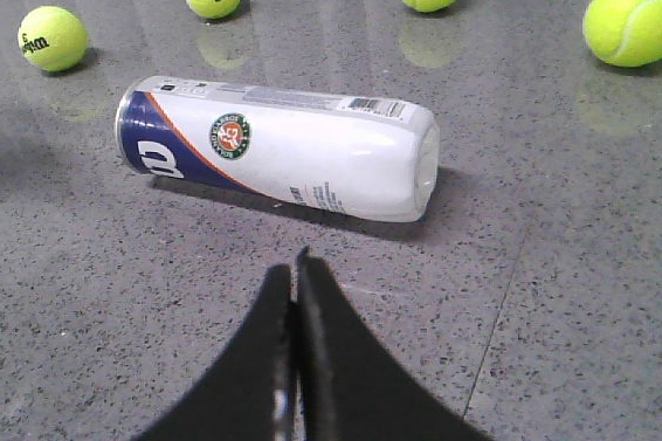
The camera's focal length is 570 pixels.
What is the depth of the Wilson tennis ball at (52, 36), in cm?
57.9
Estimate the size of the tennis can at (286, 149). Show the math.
Real span ≈ 20.6 cm
Endpoints: (115, 132), (436, 164)
Span in pixels = √((436 − 115)² + (164 − 132)²) = 323 px
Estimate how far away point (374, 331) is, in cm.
28.4
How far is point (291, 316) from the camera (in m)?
0.092
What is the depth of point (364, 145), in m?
0.305
